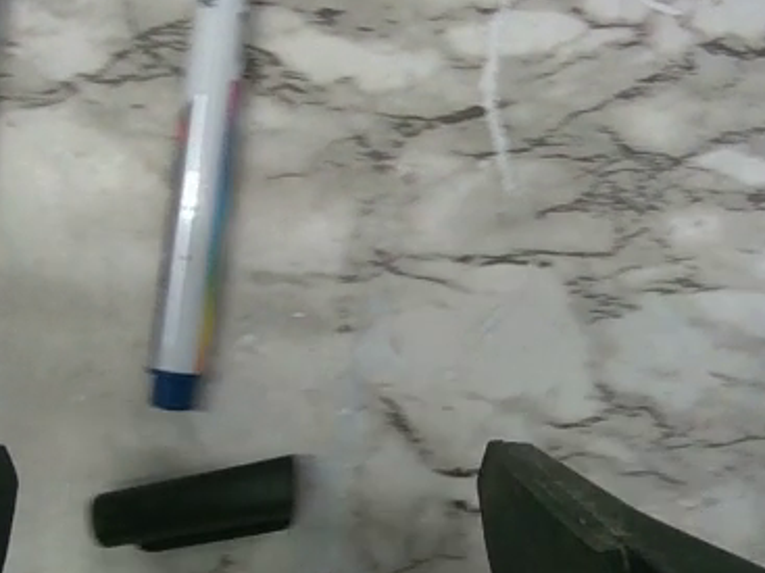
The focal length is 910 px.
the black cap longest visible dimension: 0.04 m
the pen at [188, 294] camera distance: 0.17 m
